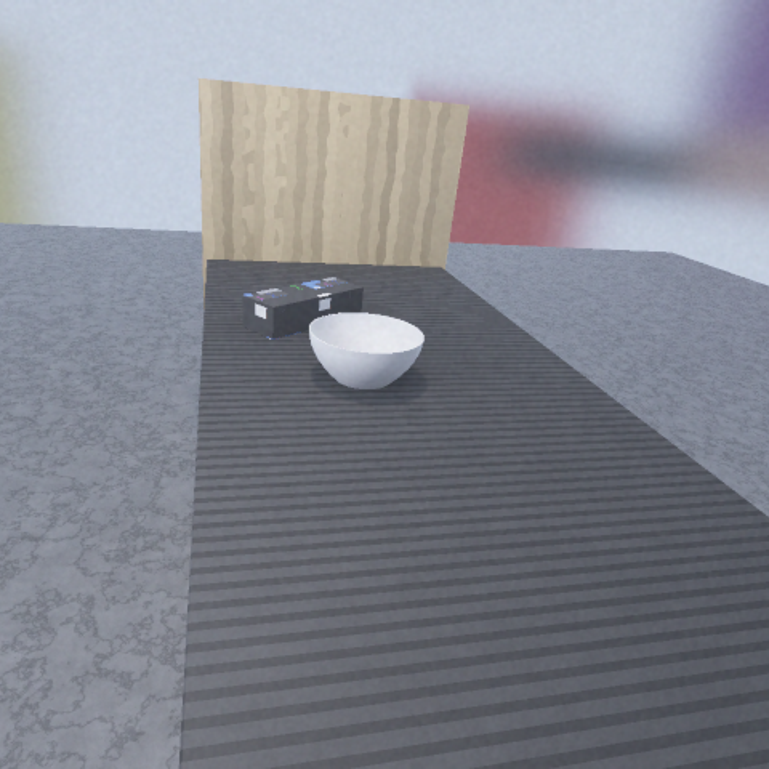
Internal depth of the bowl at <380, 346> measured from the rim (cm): 7.0
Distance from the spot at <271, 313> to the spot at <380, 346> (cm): 20.1
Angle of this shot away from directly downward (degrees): 65
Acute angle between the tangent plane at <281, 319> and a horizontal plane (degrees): 90
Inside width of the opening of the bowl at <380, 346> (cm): 17.1
